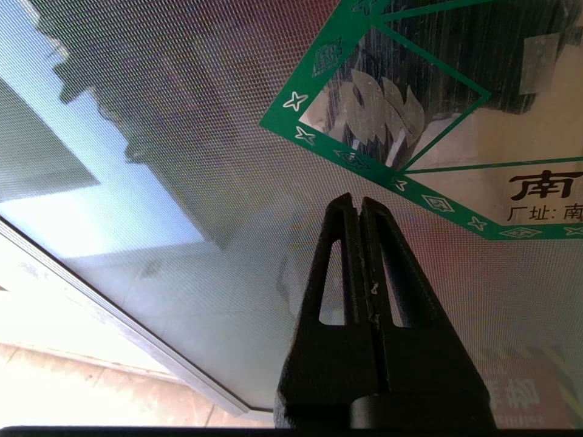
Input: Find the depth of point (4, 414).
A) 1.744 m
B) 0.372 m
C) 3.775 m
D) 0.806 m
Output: A
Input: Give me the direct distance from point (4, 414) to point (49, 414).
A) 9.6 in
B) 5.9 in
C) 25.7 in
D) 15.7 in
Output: A
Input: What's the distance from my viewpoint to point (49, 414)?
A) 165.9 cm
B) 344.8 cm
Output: A
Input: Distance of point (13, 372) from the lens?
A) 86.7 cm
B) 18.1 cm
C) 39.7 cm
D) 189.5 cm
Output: D
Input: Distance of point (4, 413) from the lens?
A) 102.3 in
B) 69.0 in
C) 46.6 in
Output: B
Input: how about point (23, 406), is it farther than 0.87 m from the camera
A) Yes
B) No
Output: A
